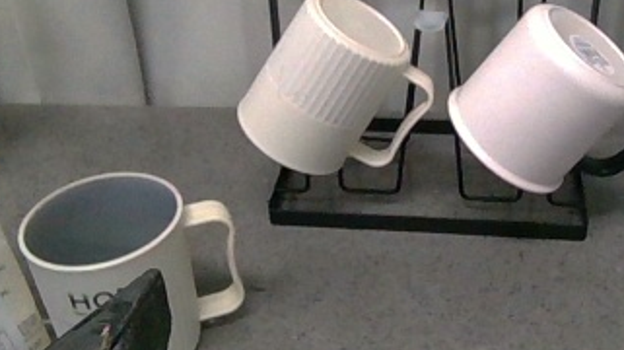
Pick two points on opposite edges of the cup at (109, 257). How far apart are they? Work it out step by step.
True size ≈ 13.3 cm
Edge pixels: (22, 222), (238, 308)
Size in the image = √((238 - 22)² + (308 - 222)²) = 232 px
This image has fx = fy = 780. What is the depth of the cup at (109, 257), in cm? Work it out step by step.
Distance = focal length · true size / size in the image = 780 · 13.3 / 232 = 44.7 cm
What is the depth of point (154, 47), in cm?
69.7
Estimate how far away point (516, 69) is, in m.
0.466
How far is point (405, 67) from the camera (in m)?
0.492
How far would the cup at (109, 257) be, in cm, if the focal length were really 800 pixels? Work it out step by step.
Distance = focal length · true size / size in the image = 800 · 13.3 / 232 = 45.9 cm
